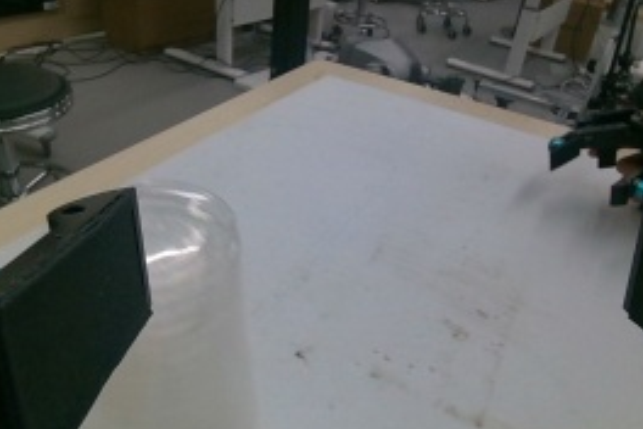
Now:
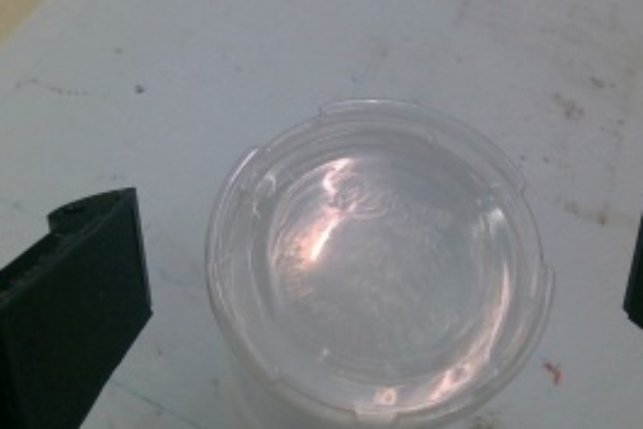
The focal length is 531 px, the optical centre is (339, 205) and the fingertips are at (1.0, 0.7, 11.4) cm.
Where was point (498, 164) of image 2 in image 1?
[388, 369]
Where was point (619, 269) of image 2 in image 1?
out of view
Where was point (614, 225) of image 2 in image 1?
out of view
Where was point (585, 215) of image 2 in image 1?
[463, 418]
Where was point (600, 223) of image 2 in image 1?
[476, 425]
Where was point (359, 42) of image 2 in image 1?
[286, 269]
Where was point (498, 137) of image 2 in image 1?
[391, 348]
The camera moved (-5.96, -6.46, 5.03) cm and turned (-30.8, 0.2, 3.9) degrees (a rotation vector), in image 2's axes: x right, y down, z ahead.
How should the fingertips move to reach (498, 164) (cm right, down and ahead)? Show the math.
In image 1: (388, 369)
Lens distortion: small
With the camera's turn undone = (388, 369) rotated by (30.8, -0.2, -3.9) degrees = (386, 73)
Disparity in x = 386 − 498 = -112 px
Pixels from centre = 386 − 339 = 47 px
Depth = (focal length × move right − pixels from centre × move ahead) ÷ disparity = (531 × (-5.96) − 47 × 5.03) ÷ (-112) = (-3164.76 − 236.41) ÷ (-112) = -3401.17 ÷ (-112) = 30.4 cm
Right of the camera = (x − centre x) × depth ÷ focal length = (498 − 339) × 30.4 ÷ 531 = 9.1 cm
Down from the camera = (y − centre y) × depth ÷ focal length = (164 − 205) × 30.4 ÷ 531 = -2.3 cm
Offset = (right, down, depth) − fingertips = (9.1, -2.3, 30.4) − (1.0, 0.7, 11.4) = (8.1, -3.0, 19.0) cm
If I closed now, would that point be between the fingertips? no
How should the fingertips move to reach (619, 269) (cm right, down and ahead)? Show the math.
In image 1: out of view, so can't triangulate
Estimated depth ≈ 28.1 cm
Right of the camera ≈ 15.0 cm
Down from the camera ≈ 3.4 cm
Offset = (right, down, depth) − fingertips = (15.0, 3.4, 28.1) − (1.0, 0.7, 11.4) = (14.0, 2.7, 16.7) cm
If I closed now, would that point be between the fingertips? no
